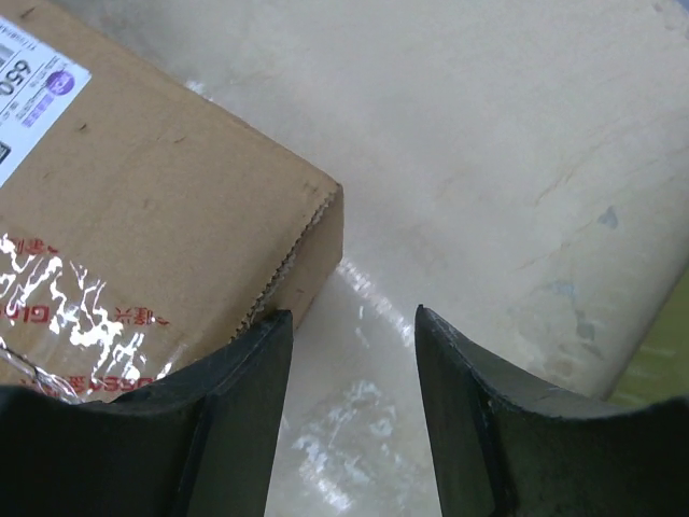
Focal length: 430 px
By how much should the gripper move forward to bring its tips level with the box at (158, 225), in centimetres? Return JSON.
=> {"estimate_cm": 0.9}
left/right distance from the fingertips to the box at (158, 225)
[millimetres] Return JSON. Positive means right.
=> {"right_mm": -58}
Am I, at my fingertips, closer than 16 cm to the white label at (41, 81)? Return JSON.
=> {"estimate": true}
